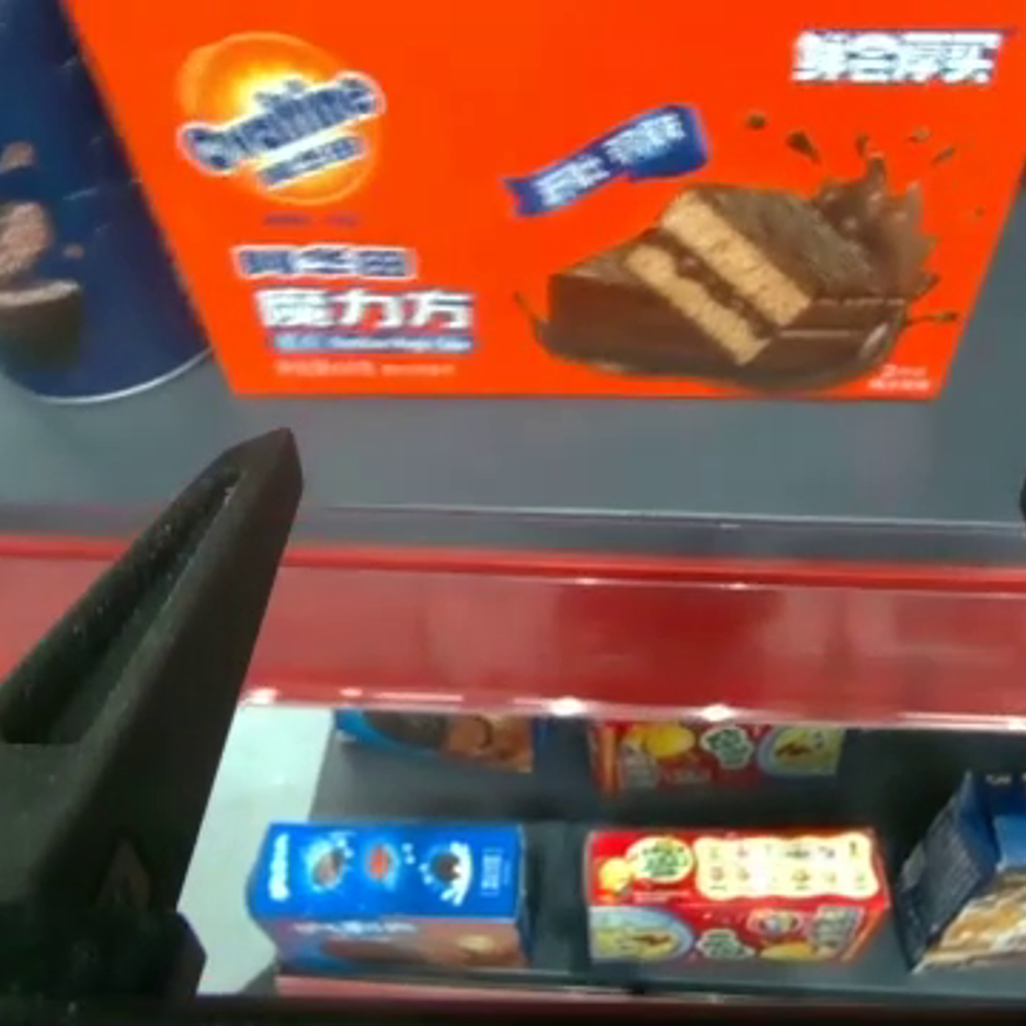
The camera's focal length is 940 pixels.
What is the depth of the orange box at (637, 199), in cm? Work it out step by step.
Physical span ≈ 17.7 cm
Edges: (152, 199), (1010, 199)
Span in the image = 1010 - 152 = 858 px
Depth = focal length * physical span / span in the image = 940 * 17.7 / 858 = 19.4 cm
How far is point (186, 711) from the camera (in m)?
0.094
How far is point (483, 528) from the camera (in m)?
0.212
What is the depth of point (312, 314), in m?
0.218
